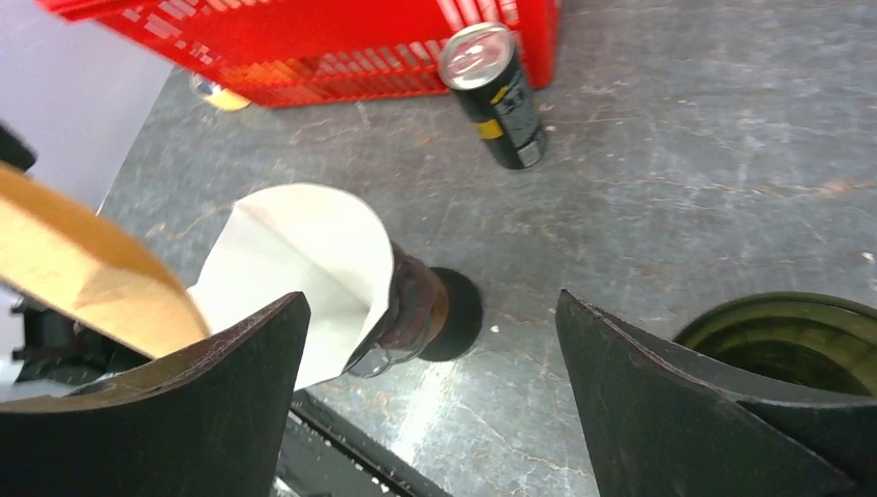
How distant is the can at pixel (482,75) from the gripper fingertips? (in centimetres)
The can at pixel (482,75) is 21.8 centimetres away.
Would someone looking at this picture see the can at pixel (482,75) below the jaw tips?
No.
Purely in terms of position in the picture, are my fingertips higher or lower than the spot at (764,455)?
The fingertips are higher in the picture.
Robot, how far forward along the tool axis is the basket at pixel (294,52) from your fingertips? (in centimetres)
I'd say 33.6 centimetres.
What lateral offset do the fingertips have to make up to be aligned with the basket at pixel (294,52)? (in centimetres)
About 13.2 centimetres left.
